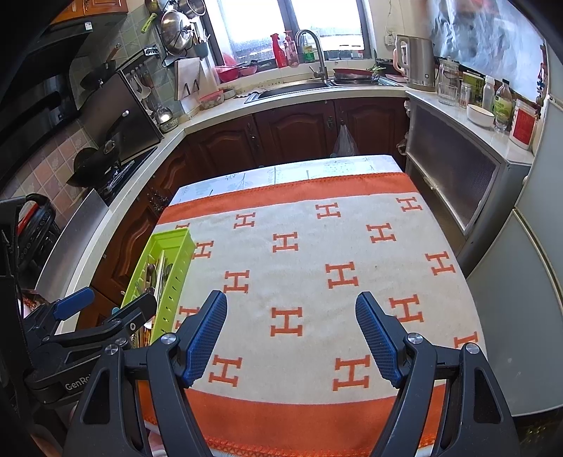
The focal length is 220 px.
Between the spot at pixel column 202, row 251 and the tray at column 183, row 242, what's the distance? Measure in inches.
1.9 in.

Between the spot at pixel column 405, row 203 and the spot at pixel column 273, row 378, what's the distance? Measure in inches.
15.8 in.

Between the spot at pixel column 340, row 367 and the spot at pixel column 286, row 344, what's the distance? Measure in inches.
3.2 in.

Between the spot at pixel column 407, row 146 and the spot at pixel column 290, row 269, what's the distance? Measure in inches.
36.7 in.

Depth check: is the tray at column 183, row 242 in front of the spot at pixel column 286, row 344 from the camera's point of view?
No.

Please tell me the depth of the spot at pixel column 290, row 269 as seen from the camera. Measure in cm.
35.3 cm.

